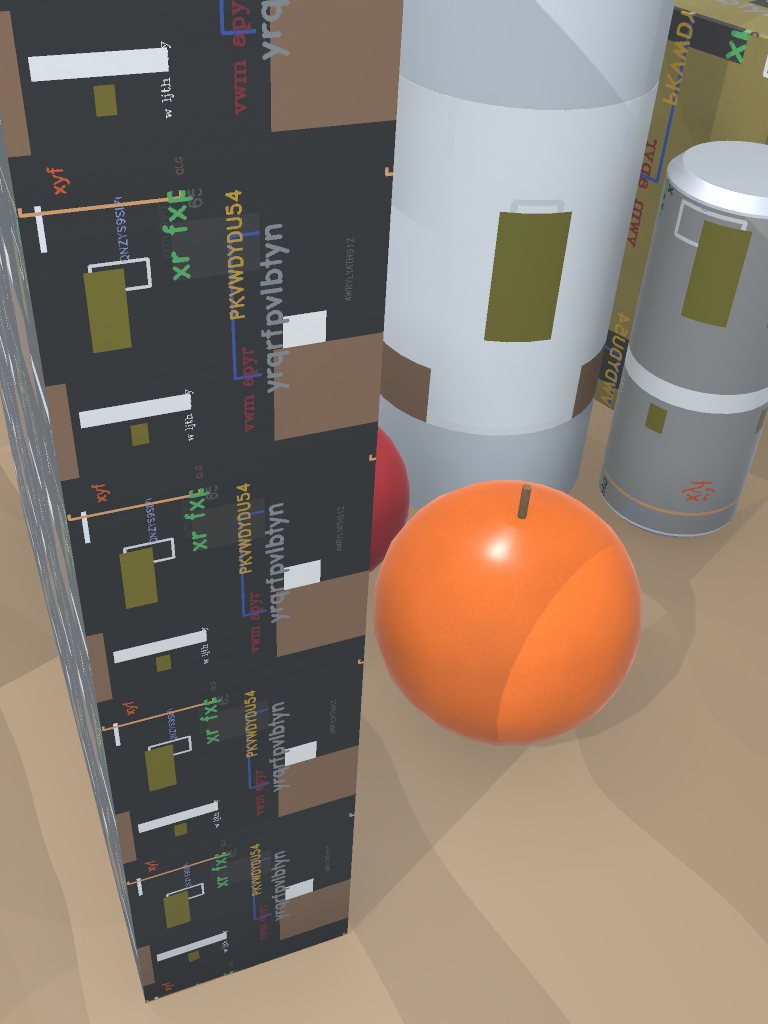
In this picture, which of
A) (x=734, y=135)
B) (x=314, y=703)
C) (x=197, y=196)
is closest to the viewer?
(x=197, y=196)

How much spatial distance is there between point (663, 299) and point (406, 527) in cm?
12.0

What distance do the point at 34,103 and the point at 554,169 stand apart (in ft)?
0.74

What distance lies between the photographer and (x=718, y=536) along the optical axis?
0.42 metres

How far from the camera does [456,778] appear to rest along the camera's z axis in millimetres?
331

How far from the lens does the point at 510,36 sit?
31.3 cm

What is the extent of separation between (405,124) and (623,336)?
157 millimetres

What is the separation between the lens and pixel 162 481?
0.18 metres

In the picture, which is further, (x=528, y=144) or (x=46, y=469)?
(x=528, y=144)

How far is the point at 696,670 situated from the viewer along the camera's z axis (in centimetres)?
37.0

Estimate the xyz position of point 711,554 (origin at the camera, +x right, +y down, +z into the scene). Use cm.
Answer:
(12.1, 1.6, 41.5)

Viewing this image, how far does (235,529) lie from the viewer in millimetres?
191

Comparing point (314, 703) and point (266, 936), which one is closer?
point (314, 703)

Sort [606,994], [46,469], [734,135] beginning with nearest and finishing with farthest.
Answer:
[46,469], [606,994], [734,135]

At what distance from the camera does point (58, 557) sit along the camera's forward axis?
0.23m

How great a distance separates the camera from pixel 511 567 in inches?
11.79

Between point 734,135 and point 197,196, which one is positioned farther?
point 734,135

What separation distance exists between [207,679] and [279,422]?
0.188 feet

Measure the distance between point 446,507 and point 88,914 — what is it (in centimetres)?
14.4

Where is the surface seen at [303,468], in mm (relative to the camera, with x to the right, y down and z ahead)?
(-13, -7, 189)

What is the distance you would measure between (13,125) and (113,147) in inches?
0.49

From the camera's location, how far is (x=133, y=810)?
22.6 cm

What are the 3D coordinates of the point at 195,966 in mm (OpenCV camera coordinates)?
(-45, 109, 272)
